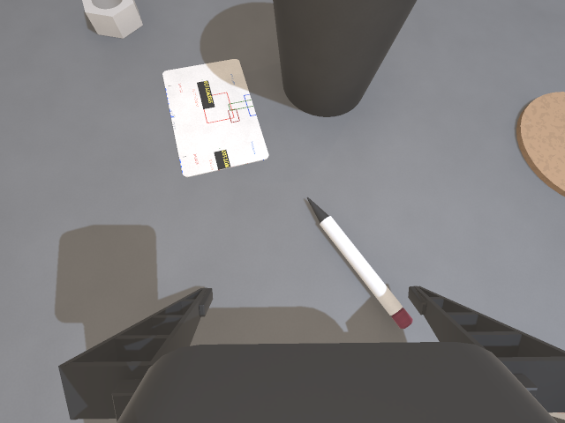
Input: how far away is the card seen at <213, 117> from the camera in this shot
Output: approx. 207 mm
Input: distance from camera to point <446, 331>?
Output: approx. 118 mm
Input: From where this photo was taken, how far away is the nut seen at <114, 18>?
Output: approx. 216 mm
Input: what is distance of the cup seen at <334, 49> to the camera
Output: approx. 153 mm
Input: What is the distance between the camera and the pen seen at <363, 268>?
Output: approx. 166 mm
